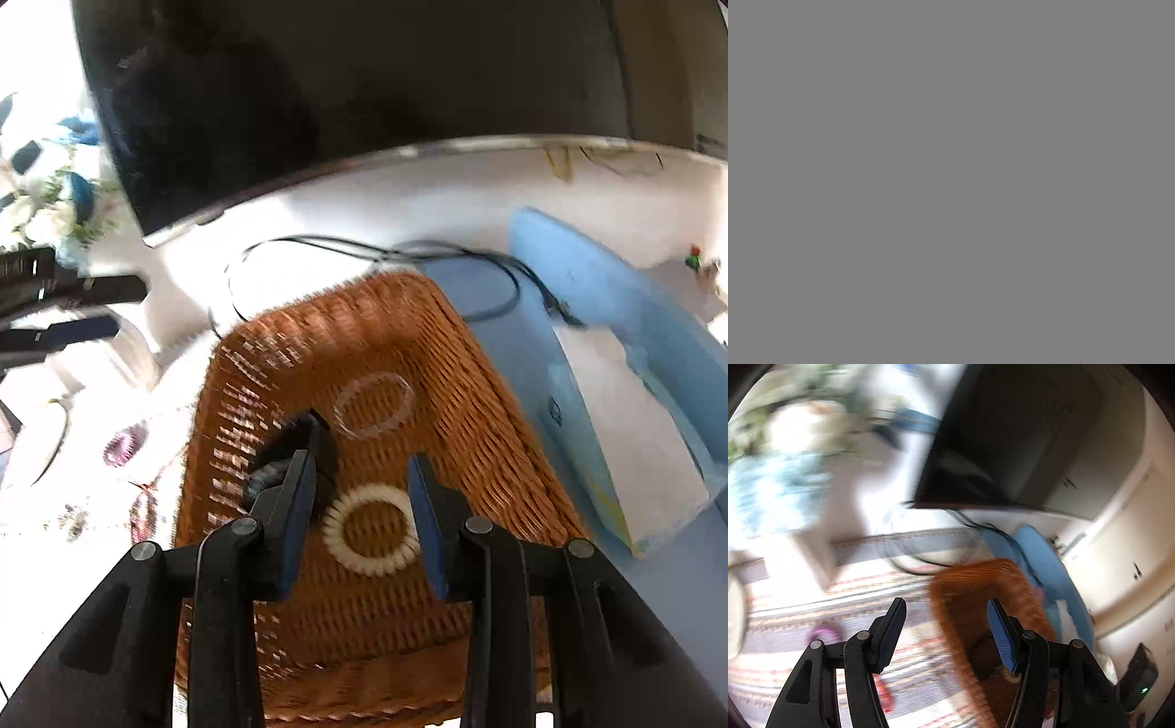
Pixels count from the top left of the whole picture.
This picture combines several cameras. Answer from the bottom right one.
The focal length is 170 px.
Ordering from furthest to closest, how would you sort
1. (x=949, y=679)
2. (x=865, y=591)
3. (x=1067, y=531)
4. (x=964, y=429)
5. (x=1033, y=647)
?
(x=1067, y=531), (x=865, y=591), (x=949, y=679), (x=964, y=429), (x=1033, y=647)

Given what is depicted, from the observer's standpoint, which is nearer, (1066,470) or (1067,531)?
(1066,470)

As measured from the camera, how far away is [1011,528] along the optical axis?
525 millimetres

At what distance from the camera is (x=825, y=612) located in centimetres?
19.7

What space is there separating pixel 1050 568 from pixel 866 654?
44.2cm

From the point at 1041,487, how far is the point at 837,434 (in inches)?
10.54

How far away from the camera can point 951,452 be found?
129 millimetres

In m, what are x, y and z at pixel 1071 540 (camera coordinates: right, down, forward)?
(1.270, -0.149, 1.432)

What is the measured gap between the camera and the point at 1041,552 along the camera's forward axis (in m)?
0.405

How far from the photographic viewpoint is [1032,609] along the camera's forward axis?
0.275 m

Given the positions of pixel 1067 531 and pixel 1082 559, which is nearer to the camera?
pixel 1067 531

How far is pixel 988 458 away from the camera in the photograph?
0.147 metres

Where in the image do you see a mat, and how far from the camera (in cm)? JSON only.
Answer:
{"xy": [812, 610], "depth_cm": 18.8}

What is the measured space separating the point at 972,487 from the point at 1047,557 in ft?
1.075

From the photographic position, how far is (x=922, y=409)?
15.1 cm

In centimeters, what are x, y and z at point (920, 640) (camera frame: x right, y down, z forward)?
(-4.0, 12.7, 23.1)

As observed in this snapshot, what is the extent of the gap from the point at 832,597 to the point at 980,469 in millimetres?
265

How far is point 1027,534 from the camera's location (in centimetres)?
43.3
